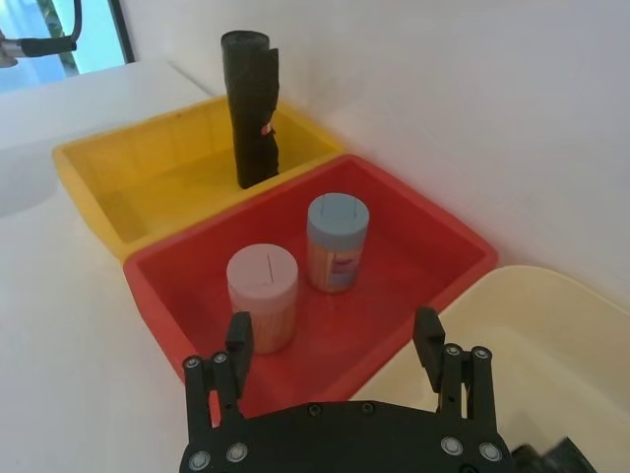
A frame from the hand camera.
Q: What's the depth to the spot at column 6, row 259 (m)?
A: 0.37 metres
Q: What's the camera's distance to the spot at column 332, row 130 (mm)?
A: 435 millimetres
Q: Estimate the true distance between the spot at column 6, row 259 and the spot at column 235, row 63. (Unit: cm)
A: 29 centimetres
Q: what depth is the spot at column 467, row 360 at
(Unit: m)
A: 0.14 metres
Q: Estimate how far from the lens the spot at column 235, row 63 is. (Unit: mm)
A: 341 millimetres
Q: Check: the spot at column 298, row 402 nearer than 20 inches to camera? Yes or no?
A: yes
